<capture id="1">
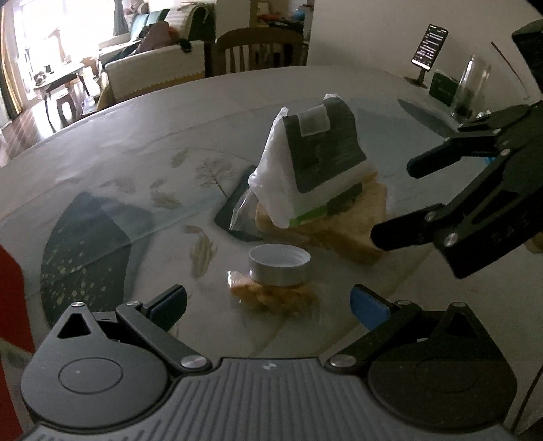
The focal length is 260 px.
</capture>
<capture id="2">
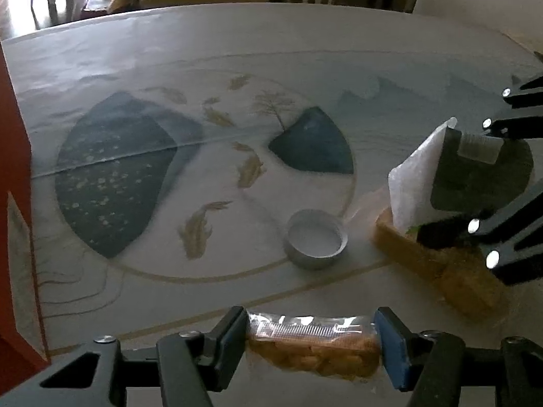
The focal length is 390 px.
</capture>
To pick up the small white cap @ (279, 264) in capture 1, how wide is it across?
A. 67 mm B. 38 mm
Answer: B.
